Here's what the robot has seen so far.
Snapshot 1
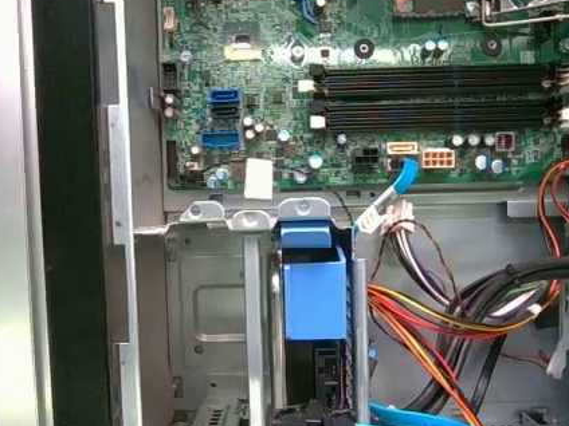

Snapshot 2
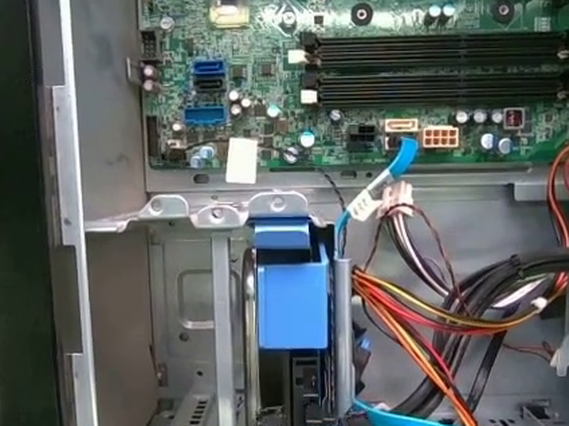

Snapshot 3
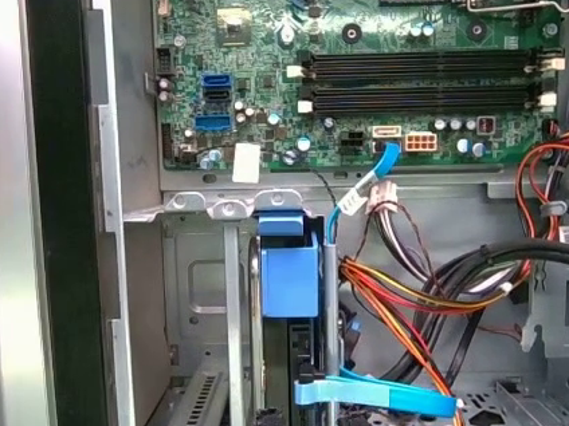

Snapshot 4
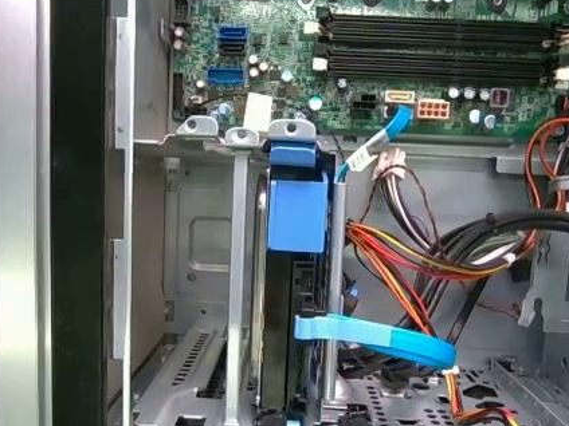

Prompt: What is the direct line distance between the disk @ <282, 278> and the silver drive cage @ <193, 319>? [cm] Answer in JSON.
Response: {"result_cm": 17.4}

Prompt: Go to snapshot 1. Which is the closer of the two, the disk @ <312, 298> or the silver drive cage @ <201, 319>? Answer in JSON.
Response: {"result": "disk"}

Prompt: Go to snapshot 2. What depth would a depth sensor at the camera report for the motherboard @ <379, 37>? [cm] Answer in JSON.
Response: {"result_cm": 29.4}

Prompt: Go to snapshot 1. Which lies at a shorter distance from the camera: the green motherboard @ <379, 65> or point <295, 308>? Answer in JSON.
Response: {"result": "point <295, 308>"}

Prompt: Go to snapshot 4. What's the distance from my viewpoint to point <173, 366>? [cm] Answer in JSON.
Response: {"result_cm": 27.6}

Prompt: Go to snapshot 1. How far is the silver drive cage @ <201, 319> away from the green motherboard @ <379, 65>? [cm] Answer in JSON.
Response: {"result_cm": 18.9}

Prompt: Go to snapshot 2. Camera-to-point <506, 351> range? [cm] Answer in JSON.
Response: {"result_cm": 32.1}

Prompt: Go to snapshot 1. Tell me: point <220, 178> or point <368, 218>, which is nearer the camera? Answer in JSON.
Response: {"result": "point <368, 218>"}

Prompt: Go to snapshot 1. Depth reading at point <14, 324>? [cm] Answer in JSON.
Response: {"result_cm": 33.2}

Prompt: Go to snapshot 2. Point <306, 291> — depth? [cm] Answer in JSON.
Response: {"result_cm": 16.2}

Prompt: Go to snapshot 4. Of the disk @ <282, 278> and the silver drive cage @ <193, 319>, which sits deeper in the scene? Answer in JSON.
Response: {"result": "silver drive cage"}

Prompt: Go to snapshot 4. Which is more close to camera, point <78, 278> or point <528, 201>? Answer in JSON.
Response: {"result": "point <78, 278>"}

